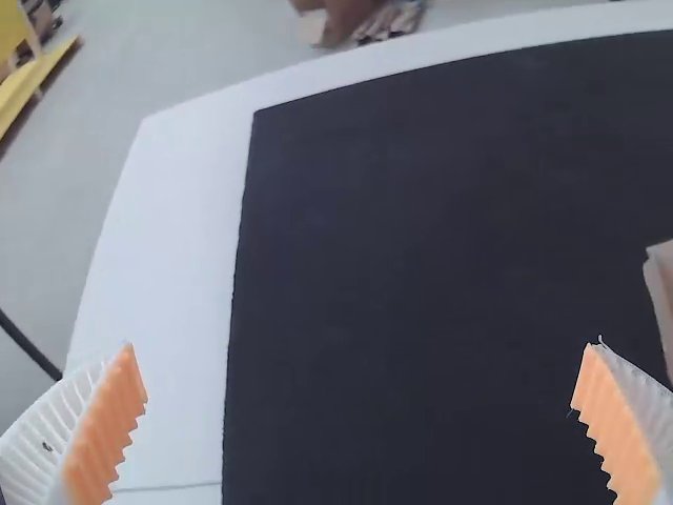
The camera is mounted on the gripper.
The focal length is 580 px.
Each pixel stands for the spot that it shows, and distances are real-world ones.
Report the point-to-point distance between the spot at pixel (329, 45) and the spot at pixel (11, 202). 2045 mm
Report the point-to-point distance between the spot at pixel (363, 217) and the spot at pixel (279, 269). 118 mm
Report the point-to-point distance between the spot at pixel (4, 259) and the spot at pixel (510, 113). 2645 mm
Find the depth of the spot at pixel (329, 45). 2656 mm
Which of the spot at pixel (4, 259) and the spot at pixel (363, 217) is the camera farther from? the spot at pixel (4, 259)
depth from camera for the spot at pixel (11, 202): 2805 mm
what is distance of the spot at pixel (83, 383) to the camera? 106 mm
